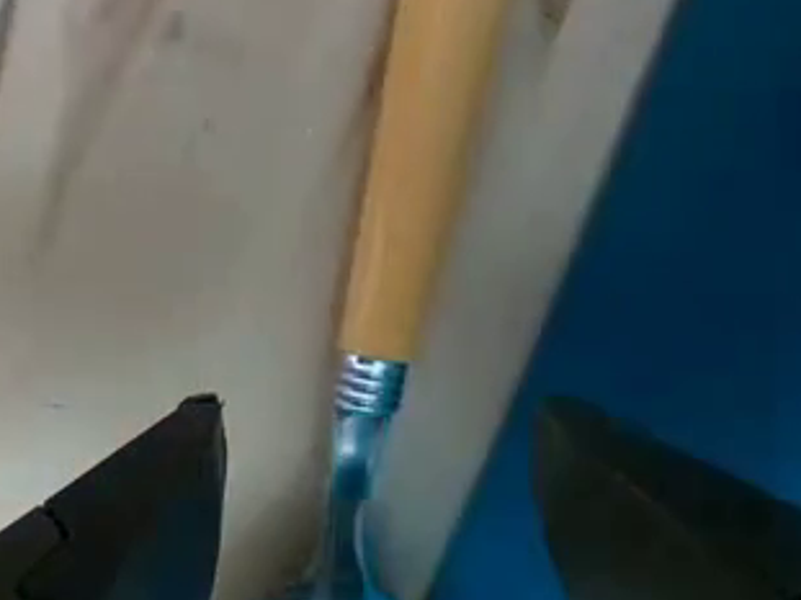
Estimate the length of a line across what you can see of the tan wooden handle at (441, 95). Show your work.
True size ≈ 1.6 cm
Edge pixels: (385, 86), (479, 102)
Size in pixels = √((479 - 385)² + (102 - 86)²) = 95 px
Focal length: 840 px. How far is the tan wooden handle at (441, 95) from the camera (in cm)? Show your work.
Distance = focal length × true size / size in pixels = 840 × 1.6 / 95 = 14.1 cm
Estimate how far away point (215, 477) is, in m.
0.096
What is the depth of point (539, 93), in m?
0.154
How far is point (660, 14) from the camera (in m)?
0.161
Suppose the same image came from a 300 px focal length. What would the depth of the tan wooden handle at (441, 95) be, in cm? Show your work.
Distance = focal length × true size / size in pixels = 300 × 1.6 / 95 = 5.1 cm
